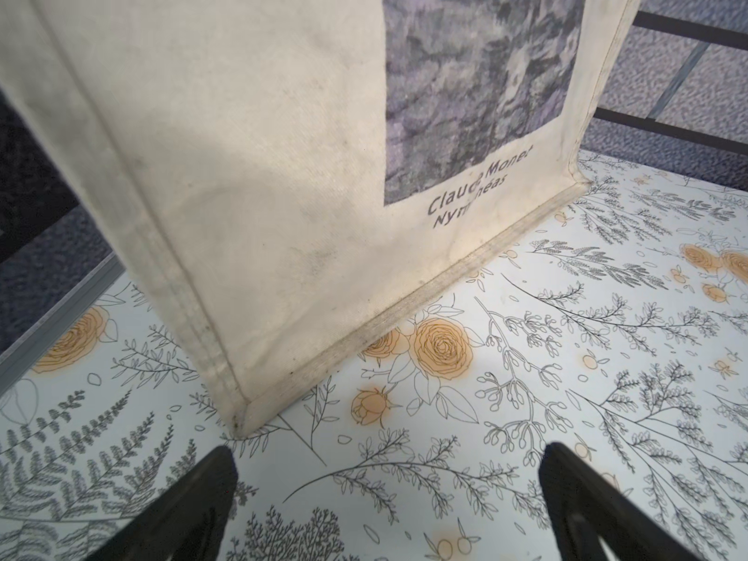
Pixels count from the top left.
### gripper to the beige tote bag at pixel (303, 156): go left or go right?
left

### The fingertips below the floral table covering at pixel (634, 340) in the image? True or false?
True

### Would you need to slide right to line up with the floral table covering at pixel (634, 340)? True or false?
True

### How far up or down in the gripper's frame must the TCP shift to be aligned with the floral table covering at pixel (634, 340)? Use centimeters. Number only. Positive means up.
-4.5

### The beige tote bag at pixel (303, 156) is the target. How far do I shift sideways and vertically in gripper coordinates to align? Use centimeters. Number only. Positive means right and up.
[-2.7, 7.4]

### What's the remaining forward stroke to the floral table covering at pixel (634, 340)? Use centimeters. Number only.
11.2

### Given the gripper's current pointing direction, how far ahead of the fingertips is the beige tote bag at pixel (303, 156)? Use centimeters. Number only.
5.0

